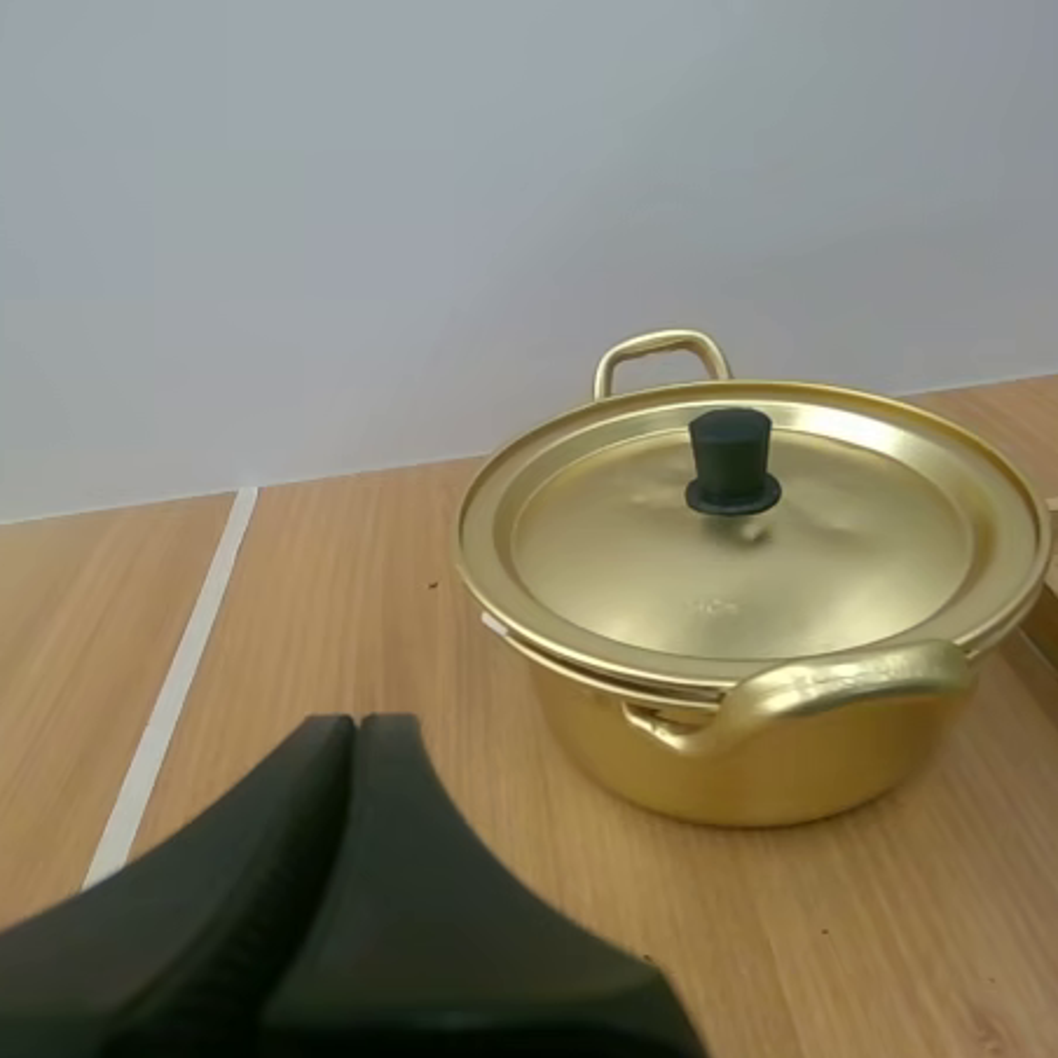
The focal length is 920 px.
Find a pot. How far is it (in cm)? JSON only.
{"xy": [752, 584], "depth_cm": 24.6}
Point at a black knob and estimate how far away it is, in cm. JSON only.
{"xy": [731, 438], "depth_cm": 25.8}
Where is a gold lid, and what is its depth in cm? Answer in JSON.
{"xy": [904, 532], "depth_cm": 26.0}
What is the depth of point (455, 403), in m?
0.479
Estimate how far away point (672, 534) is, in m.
0.269
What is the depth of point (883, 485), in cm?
28.4
